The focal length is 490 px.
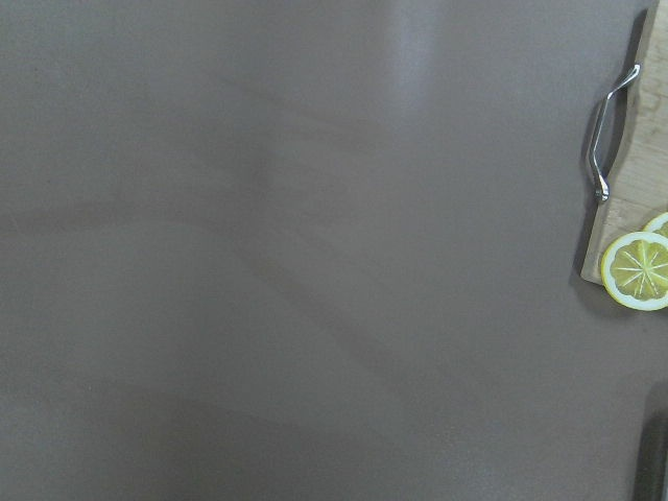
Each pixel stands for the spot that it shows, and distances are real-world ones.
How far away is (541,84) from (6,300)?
0.448 m

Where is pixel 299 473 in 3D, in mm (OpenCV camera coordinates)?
(-26, 161, 355)

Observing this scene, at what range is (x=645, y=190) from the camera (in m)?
0.369

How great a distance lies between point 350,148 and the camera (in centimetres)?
38.2

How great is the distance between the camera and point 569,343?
0.371 m

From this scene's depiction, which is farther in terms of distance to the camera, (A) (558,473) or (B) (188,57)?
(B) (188,57)

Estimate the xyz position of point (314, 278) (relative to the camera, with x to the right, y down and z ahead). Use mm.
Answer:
(-15, 19, 371)

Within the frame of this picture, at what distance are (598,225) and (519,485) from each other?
204 millimetres

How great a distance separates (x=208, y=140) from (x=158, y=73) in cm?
6.8

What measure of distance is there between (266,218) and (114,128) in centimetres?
13.9

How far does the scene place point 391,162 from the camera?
38.2 cm

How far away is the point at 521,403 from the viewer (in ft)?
1.197

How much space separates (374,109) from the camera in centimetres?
38.6

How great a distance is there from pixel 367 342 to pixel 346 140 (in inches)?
6.23

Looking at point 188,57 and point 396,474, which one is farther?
point 188,57

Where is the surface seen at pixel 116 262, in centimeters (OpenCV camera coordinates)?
(-16.5, 0.7, 36.8)

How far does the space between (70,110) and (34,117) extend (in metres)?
0.028

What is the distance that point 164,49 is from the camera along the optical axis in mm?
386

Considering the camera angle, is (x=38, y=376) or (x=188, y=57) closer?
(x=38, y=376)

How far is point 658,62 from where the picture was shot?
15.00 inches

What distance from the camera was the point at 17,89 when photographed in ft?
1.246
